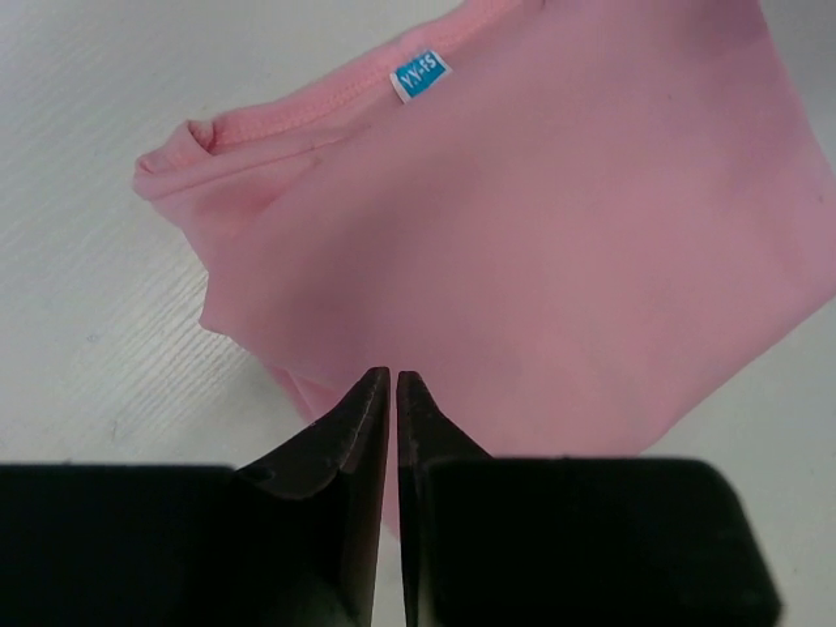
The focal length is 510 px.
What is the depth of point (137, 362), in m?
0.207
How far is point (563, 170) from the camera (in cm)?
20.8
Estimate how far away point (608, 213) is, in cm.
21.4
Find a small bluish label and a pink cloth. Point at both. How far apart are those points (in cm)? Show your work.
Small bluish label: at (413, 77), depth ≈ 21.0 cm
Pink cloth: at (579, 231), depth ≈ 21.3 cm
Difference across the image ≈ 9.4 cm
Depth difference = 21.3 − 21.0 = 0.3 cm
Distance = √(difference across the image² + depth difference²) = √(9.4² + 0.3²) = 9.4 cm
